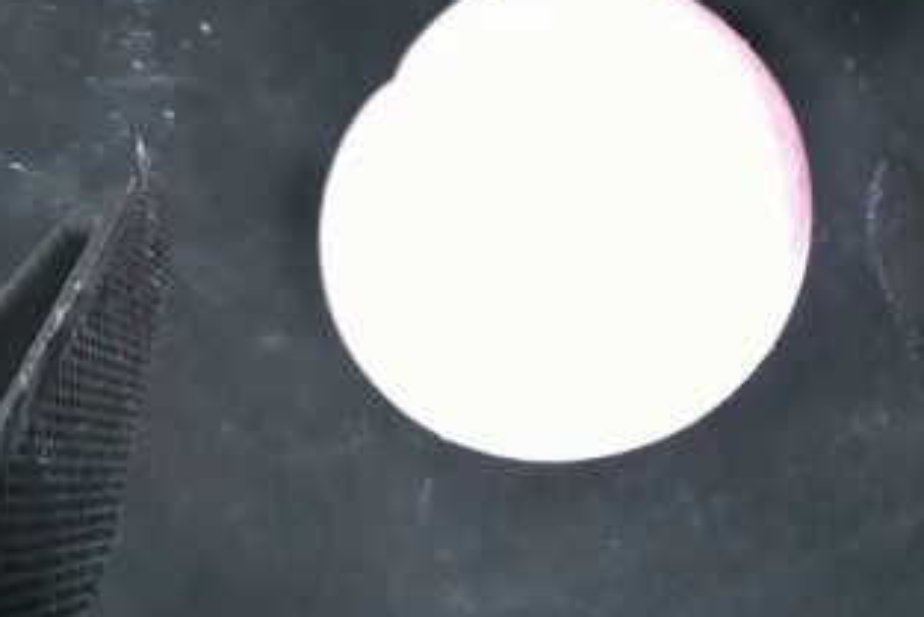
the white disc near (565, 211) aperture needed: 6.2 cm
